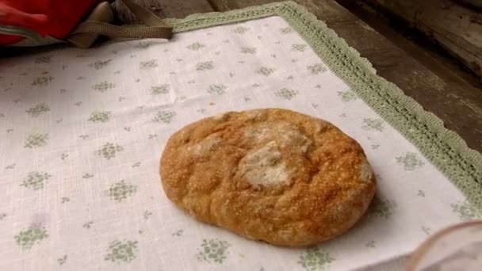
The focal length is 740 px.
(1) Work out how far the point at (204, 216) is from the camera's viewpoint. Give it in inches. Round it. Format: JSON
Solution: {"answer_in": 28}
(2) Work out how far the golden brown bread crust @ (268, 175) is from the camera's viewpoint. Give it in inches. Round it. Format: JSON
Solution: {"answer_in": 28}
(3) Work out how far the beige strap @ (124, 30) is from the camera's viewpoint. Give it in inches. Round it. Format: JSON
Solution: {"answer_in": 41}
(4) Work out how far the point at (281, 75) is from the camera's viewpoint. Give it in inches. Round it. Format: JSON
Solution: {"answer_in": 37}
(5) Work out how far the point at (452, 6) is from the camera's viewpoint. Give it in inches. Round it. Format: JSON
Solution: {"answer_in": 54}
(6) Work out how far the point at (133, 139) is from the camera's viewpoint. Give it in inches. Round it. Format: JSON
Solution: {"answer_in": 33}
